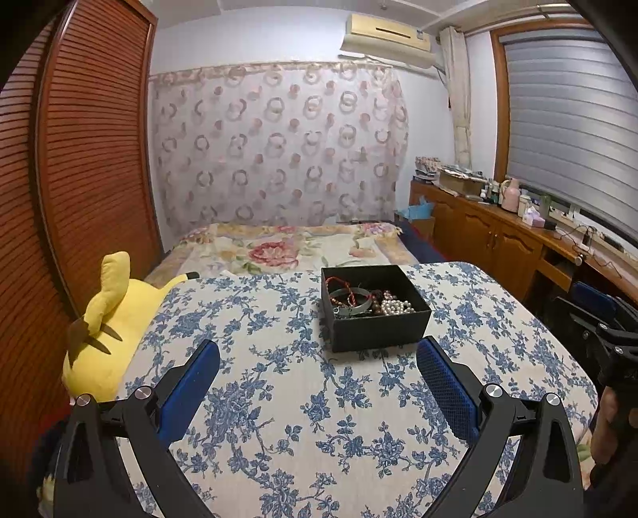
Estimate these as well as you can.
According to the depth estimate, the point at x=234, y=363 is 0.28 m from the camera.
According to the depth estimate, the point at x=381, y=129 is 1.91 m from the camera.
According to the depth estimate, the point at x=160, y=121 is 1.53 m from the camera.
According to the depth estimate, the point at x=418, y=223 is 1.87 m from the camera.
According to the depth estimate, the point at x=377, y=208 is 2.27 m from the camera.
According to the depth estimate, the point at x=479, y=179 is 1.50 m from the camera.
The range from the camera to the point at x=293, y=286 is 0.44 m.
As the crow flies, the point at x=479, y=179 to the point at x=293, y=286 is 1.83 m.
